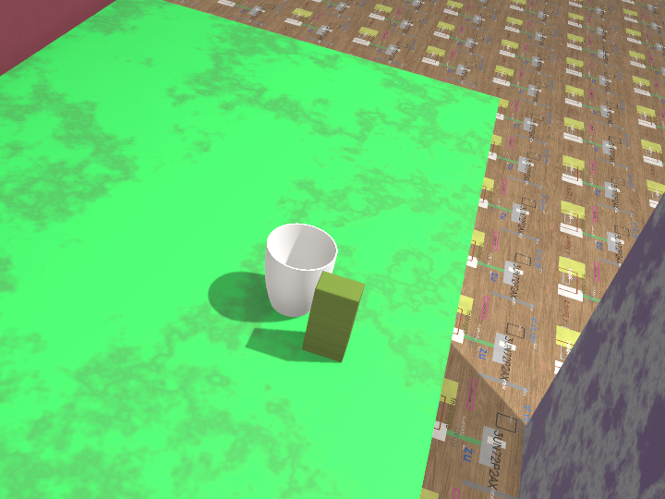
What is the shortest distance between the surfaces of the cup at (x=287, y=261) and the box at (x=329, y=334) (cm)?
~1.0 centimetres
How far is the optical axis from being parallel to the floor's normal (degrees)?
~50°
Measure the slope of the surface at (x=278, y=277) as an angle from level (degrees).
~87°
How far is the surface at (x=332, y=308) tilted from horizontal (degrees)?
~90°
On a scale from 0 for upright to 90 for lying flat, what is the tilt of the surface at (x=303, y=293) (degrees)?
~7°
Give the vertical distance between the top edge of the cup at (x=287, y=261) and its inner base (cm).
~7.7 centimetres
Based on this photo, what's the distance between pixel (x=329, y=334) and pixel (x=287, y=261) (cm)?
~11.3 centimetres
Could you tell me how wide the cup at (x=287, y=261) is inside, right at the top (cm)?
~7.0 centimetres
